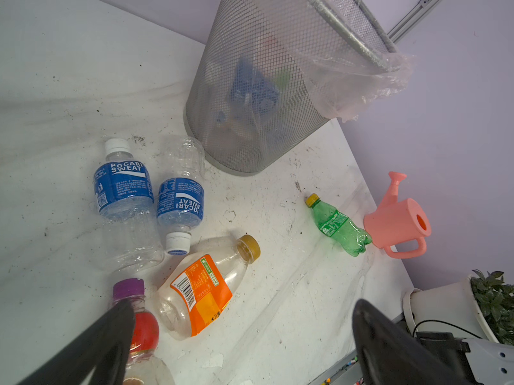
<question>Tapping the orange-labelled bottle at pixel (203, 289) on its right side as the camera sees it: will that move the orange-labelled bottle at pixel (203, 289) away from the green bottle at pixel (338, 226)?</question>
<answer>yes</answer>
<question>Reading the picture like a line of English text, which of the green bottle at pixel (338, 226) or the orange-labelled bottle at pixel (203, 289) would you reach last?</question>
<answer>the green bottle</answer>
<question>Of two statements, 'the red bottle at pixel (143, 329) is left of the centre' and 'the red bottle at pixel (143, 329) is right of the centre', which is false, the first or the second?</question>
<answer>the second</answer>
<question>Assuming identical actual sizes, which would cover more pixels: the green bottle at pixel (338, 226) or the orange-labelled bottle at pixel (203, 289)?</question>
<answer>the orange-labelled bottle</answer>
